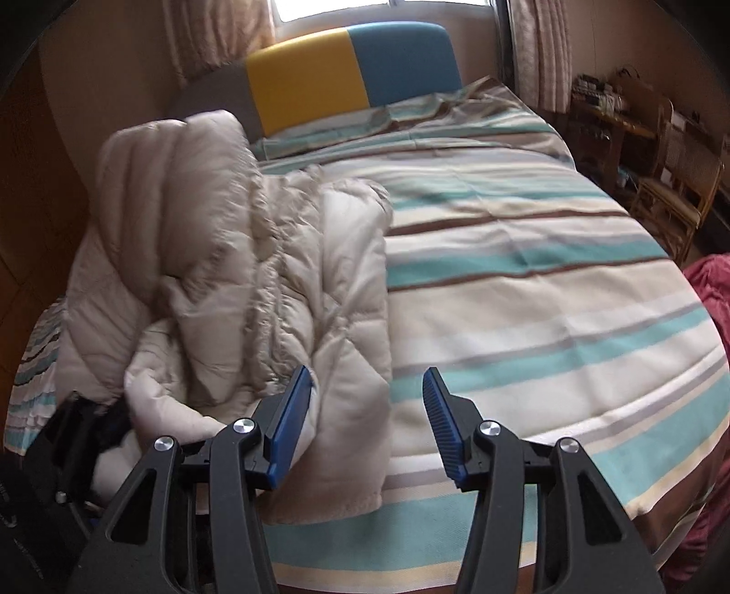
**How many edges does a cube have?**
12 edges

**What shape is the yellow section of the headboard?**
Roughly rectangular

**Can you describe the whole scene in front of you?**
I'm looking at a bed with a striped cover in teal, cream, brown and grey, and a puffy beige jacket lies on its left side. Behind it are a headboard with yellow and blue sections and a window with curtains, while a chair and some wooden furniture stand off to the right. My open gripper's two fingers, with blue pads, are in the foreground.

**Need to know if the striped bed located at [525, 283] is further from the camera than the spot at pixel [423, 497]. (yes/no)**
yes

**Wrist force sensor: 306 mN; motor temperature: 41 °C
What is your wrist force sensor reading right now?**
306 mN

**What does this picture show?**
It shows a bedroom with a puffy beige jacket lying on a striped bed, seen from behind an open gripper.

